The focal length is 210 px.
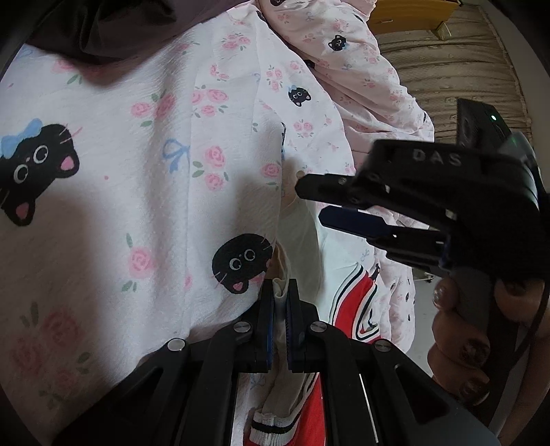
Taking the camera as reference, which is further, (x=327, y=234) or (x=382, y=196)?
(x=327, y=234)

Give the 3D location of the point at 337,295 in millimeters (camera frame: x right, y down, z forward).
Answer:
(69, 72, 224)

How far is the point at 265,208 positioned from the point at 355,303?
20.5 centimetres

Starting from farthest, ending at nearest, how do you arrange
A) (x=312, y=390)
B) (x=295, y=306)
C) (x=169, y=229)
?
(x=312, y=390), (x=295, y=306), (x=169, y=229)

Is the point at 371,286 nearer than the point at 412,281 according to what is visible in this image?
Yes

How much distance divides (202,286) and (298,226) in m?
0.10

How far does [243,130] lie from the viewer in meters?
0.12

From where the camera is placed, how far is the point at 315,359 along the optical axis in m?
0.07

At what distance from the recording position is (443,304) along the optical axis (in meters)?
0.09

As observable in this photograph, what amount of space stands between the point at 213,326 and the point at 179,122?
0.08 metres

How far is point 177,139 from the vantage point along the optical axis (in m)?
0.07

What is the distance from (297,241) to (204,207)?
0.296ft

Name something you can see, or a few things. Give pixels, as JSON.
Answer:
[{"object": "curtain", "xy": [464, 69]}]

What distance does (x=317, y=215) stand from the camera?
19.1 centimetres

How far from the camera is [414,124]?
305mm

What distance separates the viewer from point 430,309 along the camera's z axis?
144.3cm

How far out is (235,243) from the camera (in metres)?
0.10

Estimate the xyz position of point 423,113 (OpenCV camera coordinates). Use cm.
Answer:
(30.9, -24.8, 31.0)
